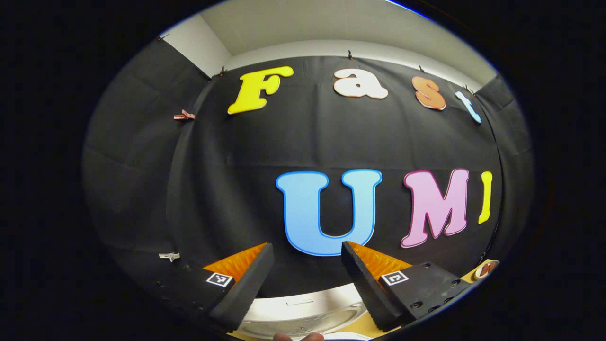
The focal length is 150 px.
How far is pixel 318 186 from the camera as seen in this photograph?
1.447 feet

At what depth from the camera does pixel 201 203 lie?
46.3 cm

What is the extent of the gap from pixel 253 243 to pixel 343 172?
1.250 ft

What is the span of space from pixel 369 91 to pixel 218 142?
66.8cm

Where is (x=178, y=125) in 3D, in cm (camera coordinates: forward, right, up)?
(50.2, -59.2, 25.2)

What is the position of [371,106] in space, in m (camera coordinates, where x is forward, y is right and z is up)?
(0.496, 0.262, 0.293)

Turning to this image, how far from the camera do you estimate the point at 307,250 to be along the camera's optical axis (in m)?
0.391

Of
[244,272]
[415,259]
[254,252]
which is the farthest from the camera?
[415,259]

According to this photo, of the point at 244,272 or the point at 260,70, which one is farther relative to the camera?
the point at 260,70

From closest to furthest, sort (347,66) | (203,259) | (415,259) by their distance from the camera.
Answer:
(415,259)
(203,259)
(347,66)

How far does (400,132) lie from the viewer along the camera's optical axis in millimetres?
454

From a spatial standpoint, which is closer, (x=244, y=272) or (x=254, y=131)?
(x=244, y=272)

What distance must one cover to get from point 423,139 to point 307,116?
0.456 meters

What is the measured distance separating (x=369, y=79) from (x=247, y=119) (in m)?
0.586

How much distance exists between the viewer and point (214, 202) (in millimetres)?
455

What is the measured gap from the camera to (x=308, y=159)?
46.6cm

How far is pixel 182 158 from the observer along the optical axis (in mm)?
504

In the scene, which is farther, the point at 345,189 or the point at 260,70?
the point at 260,70

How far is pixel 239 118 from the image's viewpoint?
1.777ft

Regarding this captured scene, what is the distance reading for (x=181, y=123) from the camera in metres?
0.513

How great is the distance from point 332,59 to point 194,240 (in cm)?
117.8

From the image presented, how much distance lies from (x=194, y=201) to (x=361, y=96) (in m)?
0.819

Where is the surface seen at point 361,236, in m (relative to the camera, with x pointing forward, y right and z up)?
(0.386, 0.169, -0.213)
